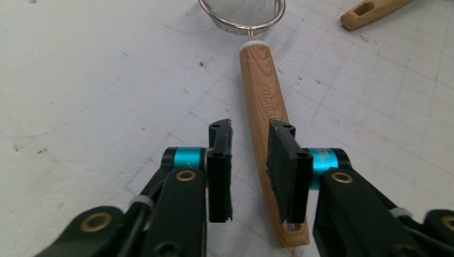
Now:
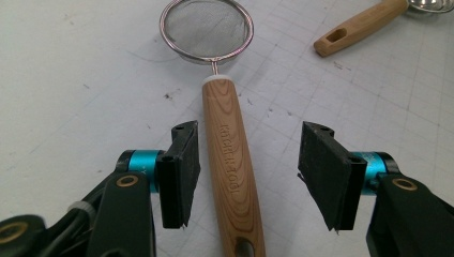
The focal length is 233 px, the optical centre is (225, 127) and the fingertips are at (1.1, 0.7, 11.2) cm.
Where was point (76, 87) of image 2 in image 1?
[116, 55]
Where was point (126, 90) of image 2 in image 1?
[163, 58]
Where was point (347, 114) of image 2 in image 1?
[374, 83]
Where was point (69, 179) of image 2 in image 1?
[115, 135]
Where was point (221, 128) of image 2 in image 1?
[262, 87]
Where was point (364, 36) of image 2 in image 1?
[390, 11]
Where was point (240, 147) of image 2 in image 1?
[280, 105]
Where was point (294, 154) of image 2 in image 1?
[324, 119]
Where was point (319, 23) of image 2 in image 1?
out of view
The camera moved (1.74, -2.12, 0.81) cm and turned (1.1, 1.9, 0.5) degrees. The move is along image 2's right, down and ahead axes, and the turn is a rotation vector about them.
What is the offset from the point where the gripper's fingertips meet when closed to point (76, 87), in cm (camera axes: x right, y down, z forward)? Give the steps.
Match in image 1: (116, 55)
Lens distortion: small
With the camera's turn undone = (116, 55) rotated by (-1.1, -1.9, -0.5) degrees = (106, 60)
Parallax in x = 106 - 76 = 30 px
Pixels from centre = 106 - 225 = -119 px
Depth = (focal length · move right - pixels from centre · move ahead) / parallax = (233 · 1.74 - (-119) · 0.81) / 30 = (405.42 - (-96.39)) / 30 = 501.81 / 30 = 16.7 cm
Right of the camera = (x - centre x) · depth / focal length = (76 - 225) · 16.7 / 233 = -10.7 cm
Down from the camera = (y - centre y) · depth / focal length = (87 - 127) · 16.7 / 233 = -2.9 cm
Offset = (right, down, depth) - fingertips = (-10.7, -2.9, 16.7) - (1.1, 0.7, 11.2) = (-11.8, -3.6, 5.5) cm
Would the fingertips close on that exact spot? no
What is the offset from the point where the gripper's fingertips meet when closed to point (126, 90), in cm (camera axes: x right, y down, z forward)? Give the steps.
Match in image 1: (163, 58)
Lens distortion: small
With the camera's turn undone = (163, 58) rotated by (-1.1, -1.9, -0.5) degrees = (154, 63)
Parallax in x = 154 - 126 = 28 px
Pixels from centre = 154 - 225 = -71 px
Depth = (focal length · move right - pixels from centre · move ahead) / parallax = (233 · 1.74 - (-71) · 0.81) / 28 = (405.42 - (-57.51)) / 28 = 462.93 / 28 = 16.5 cm
Right of the camera = (x - centre x) · depth / focal length = (126 - 225) · 16.5 / 233 = -7.0 cm
Down from the camera = (y - centre y) · depth / focal length = (90 - 127) · 16.5 / 233 = -2.6 cm
Offset = (right, down, depth) - fingertips = (-7.0, -2.6, 16.5) - (1.1, 0.7, 11.2) = (-8.1, -3.3, 5.3) cm
Would the fingertips close on that exact spot? no
